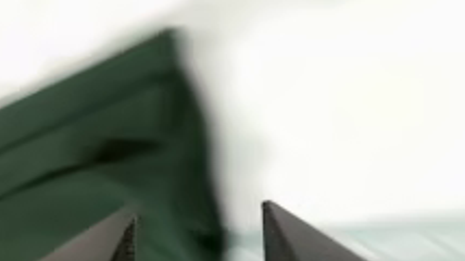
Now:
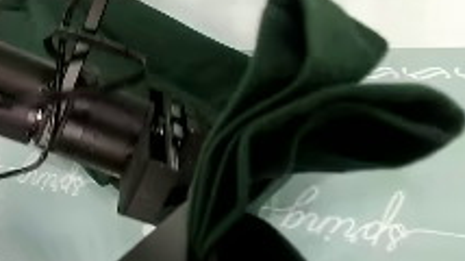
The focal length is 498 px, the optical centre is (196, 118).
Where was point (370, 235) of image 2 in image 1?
out of view
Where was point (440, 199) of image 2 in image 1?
out of view
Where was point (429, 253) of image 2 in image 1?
out of view
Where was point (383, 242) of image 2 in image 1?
out of view
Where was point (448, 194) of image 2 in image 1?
out of view
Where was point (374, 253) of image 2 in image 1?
out of view
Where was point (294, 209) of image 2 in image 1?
out of view
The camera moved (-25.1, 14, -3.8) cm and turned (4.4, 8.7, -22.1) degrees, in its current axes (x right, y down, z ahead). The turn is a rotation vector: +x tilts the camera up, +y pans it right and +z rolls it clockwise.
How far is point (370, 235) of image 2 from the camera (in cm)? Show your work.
Same point in image 1: out of view, so can't triangulate
Depth by eye ≈ 39.2 cm
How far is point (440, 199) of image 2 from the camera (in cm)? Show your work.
Same point in image 1: out of view, so can't triangulate
Depth by eye ≈ 36.8 cm
